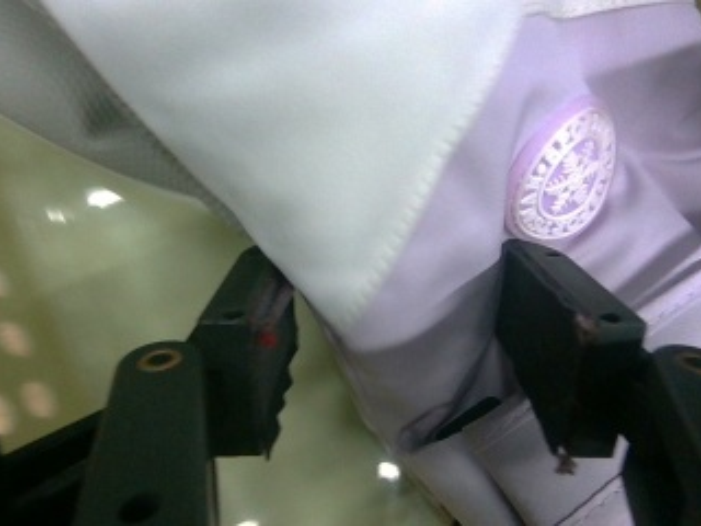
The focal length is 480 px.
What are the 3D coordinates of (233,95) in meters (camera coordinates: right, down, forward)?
(-0.015, -0.022, 0.062)

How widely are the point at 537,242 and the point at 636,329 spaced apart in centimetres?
2.9

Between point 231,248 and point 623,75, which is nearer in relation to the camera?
point 623,75

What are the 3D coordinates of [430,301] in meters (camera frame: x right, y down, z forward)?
(0.013, 0.006, 0.077)

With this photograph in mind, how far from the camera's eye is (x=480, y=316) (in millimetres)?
85

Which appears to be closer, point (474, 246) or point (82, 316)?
point (474, 246)

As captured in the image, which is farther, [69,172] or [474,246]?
[69,172]

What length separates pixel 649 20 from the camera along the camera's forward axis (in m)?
0.101

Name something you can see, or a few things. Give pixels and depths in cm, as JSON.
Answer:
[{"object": "white glove", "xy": [351, 132], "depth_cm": 6.5}]

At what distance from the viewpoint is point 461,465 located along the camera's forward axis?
0.297 feet

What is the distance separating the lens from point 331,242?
7.0 cm

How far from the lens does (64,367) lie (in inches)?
4.90

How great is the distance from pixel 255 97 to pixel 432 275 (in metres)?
0.037

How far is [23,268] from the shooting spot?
0.126 m

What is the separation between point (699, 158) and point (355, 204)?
95 mm

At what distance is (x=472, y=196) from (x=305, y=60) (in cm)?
3.2

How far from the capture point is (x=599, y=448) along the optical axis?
0.225ft

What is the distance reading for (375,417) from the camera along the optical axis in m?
0.094
